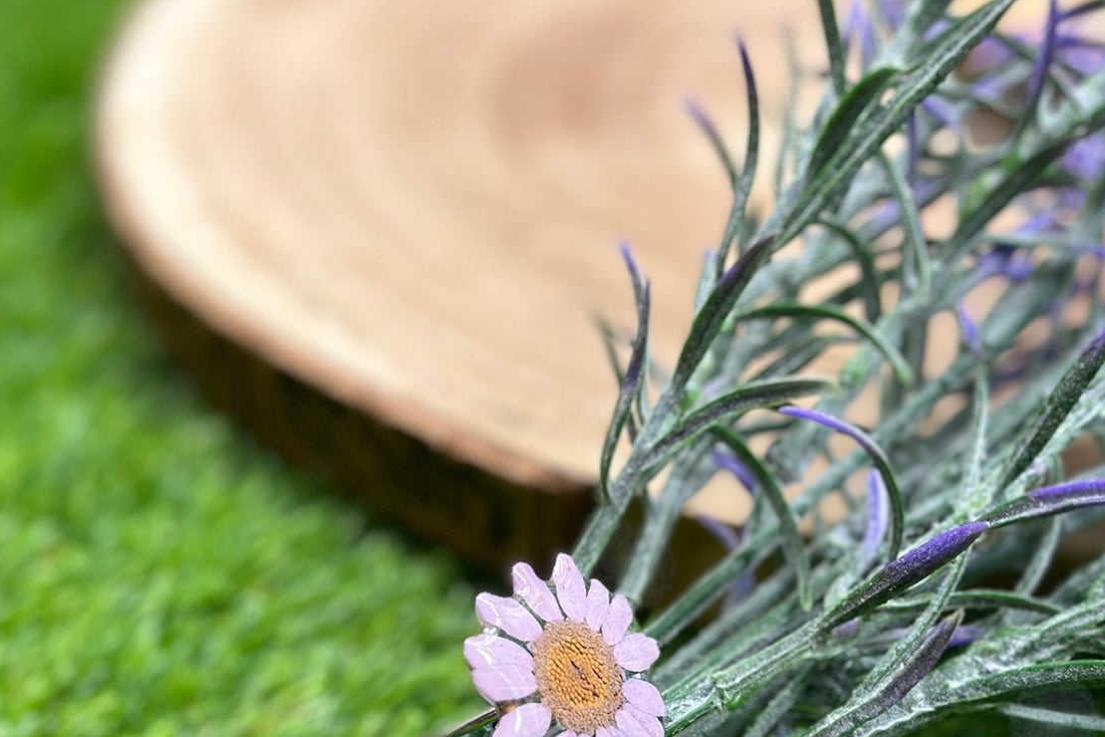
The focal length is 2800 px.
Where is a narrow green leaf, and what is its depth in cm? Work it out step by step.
Position in the image: (631, 374)
Edge pixels: (606, 499), (632, 255)
Apparent size = sqrt((632 - 606)^2 + (499 - 255)^2) = 245 px
Physical size: about 1.5 cm
Distance = focal length * physical size / apparent size = 2800 * 1.5 / 245 = 17.1 cm
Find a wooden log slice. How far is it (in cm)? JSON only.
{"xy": [444, 182], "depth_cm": 26.7}
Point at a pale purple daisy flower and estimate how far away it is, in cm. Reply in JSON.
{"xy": [567, 683], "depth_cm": 15.9}
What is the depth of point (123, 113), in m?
0.280
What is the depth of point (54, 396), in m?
0.264
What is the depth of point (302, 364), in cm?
24.0
